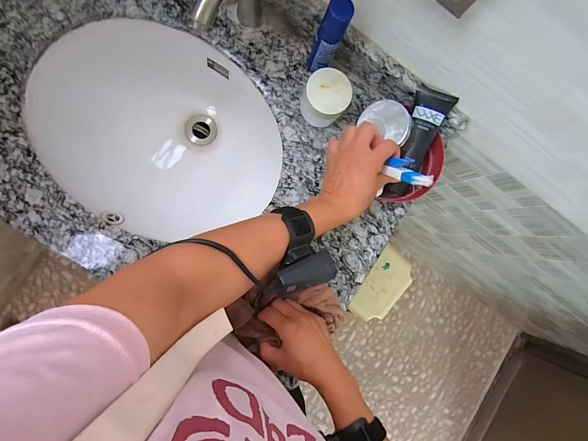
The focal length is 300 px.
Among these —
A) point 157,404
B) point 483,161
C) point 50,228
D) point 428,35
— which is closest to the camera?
point 157,404

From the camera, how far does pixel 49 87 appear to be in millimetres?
454

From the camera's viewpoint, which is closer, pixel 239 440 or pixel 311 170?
pixel 239 440

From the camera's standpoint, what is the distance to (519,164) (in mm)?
478

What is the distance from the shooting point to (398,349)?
137.7cm

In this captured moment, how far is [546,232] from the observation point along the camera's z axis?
602mm

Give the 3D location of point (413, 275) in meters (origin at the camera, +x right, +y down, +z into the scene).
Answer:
(0.558, 0.257, 1.390)

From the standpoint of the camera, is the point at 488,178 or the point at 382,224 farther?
the point at 488,178

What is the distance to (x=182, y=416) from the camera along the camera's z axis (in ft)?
0.586

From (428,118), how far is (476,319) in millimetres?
1402

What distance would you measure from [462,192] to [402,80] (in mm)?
331

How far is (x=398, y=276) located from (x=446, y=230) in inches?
10.96

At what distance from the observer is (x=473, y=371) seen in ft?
4.796

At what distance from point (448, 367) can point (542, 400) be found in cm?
42.8

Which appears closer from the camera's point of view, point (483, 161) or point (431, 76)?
point (431, 76)

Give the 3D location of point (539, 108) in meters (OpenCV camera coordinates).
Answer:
(0.307, -0.140, 0.371)

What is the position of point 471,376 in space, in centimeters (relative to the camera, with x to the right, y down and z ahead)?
(87.5, 76.9, 146.0)

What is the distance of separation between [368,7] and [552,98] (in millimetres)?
252

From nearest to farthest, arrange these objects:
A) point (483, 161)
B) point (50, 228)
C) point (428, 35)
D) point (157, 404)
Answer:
point (157, 404)
point (428, 35)
point (50, 228)
point (483, 161)

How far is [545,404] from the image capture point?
4.458 feet

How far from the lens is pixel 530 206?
56.0 cm

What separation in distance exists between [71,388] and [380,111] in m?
0.425

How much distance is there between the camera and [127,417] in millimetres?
156
